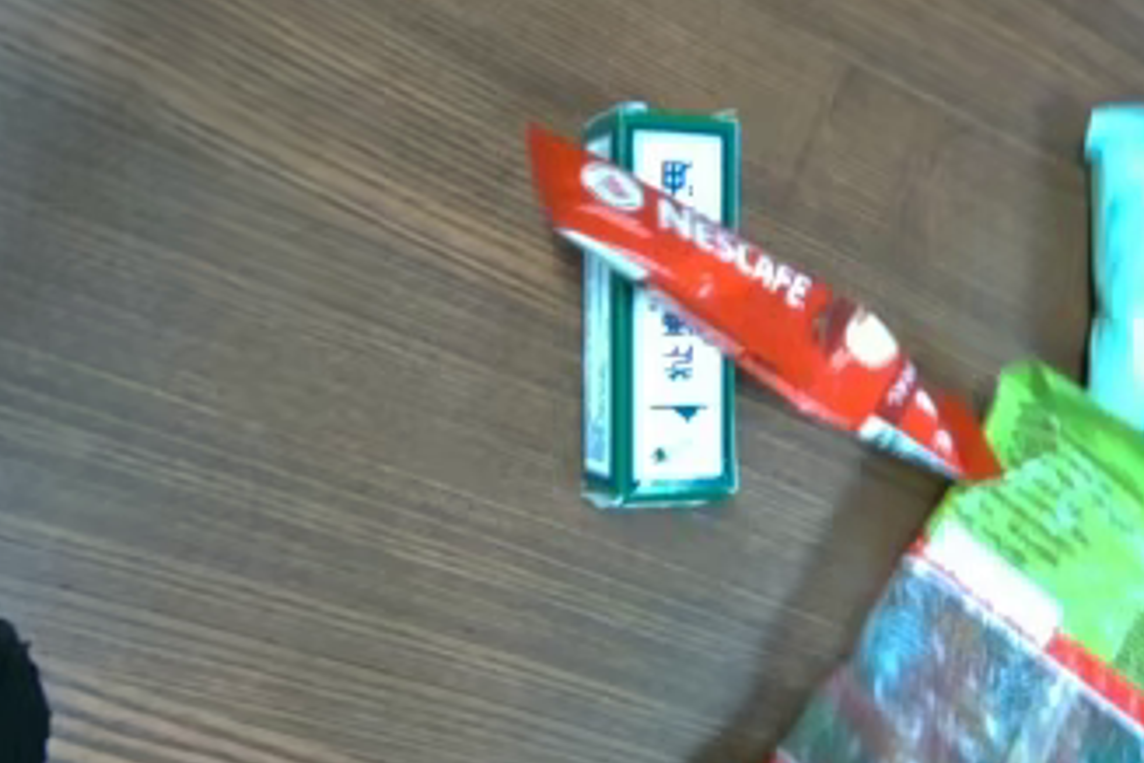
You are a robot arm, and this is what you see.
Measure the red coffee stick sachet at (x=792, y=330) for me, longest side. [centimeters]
Maybe 15cm.

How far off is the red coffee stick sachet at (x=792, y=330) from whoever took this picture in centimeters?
Roughly 28cm.

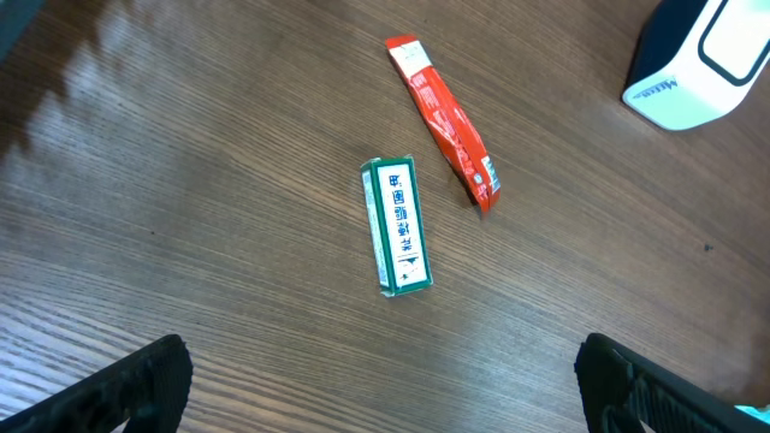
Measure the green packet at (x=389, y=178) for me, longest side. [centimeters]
Maybe 9cm.

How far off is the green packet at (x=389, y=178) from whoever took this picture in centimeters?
Roughly 27cm.

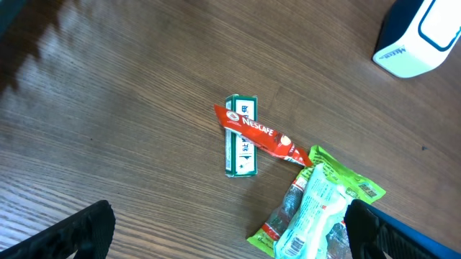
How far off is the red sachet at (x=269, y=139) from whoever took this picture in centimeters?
Roughly 28cm.

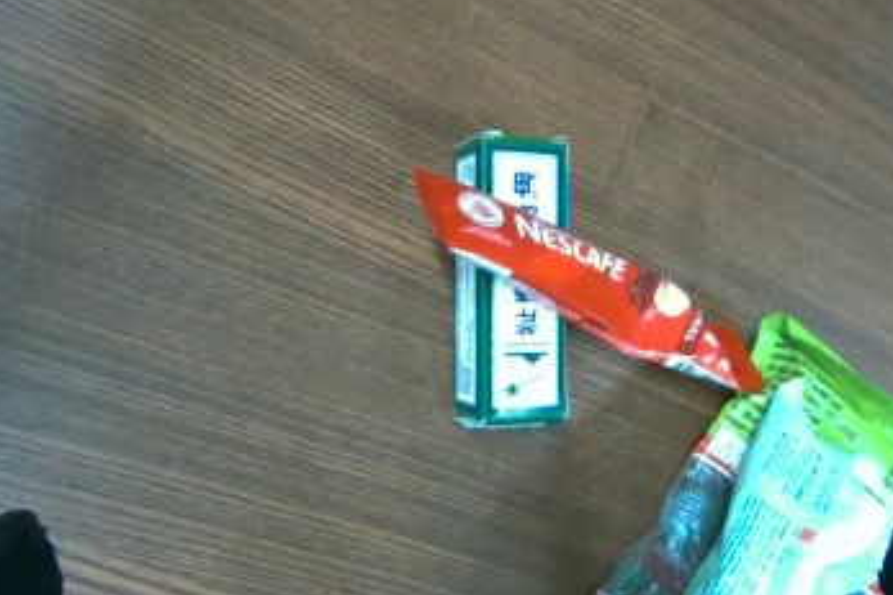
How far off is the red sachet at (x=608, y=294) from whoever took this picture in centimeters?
Roughly 28cm.

